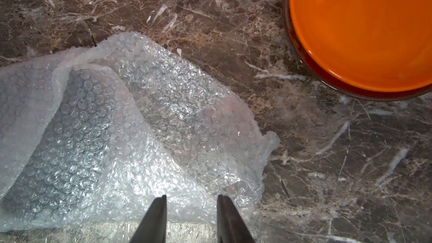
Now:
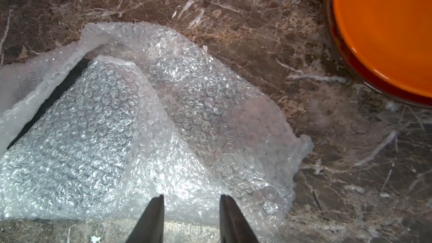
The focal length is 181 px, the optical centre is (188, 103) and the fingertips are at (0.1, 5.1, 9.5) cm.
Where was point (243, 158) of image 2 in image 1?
[216, 155]
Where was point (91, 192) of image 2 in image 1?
[68, 199]
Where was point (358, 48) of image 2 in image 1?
[312, 49]
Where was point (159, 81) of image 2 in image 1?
[134, 84]
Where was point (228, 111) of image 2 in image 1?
[202, 111]
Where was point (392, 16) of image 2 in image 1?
[340, 21]
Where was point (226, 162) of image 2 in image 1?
[201, 160]
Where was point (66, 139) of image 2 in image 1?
[41, 146]
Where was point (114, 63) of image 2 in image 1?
[91, 68]
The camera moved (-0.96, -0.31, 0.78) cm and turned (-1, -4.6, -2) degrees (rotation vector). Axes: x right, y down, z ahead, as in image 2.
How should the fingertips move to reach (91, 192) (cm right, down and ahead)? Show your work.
Match in image 1: (68, 199)
Lens distortion: small
Without the rotation = (68, 199) rotated by (1, 4.6, 2) degrees = (86, 187)
Shift in x = 86 - 91 = -5 px, too small to triangulate
Depth ≈ 16.6 cm
Right of the camera ≈ -8.9 cm
Down from the camera ≈ 7.6 cm
From the fingertips = (right, down, depth) - fingertips = (-8.9, 7.6, 16.6) - (0.1, 5.1, 9.5) = (-9.0, 2.5, 7.1) cm
Between the fingers? no
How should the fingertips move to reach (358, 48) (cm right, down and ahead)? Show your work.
Match in image 1: (312, 49)
Lens distortion: small
Without the rotation = (312, 49) rotated by (1, 4.6, 2) degrees = (337, 47)
Shift in x = 337 - 358 = -21 px
Pixels from centre = 337 - 188 = 149 px
Depth = (focal length * move right - pixels from centre * move ahead) / shift = (181 * (-0.96) - 149 * 0.78) / (-21) = (-173.76 - 116.22) / (-21) = -289.98 / (-21) = 13.8 cm
Right of the camera ≈ 13.0 cm
Down from the camera ≈ -4.0 cm
From the fingertips = (right, down, depth) - fingertips = (13.0, -4.0, 13.8) - (0.1, 5.1, 9.5) = (12.9, -9.1, 4.3) cm
Between the fingers? no
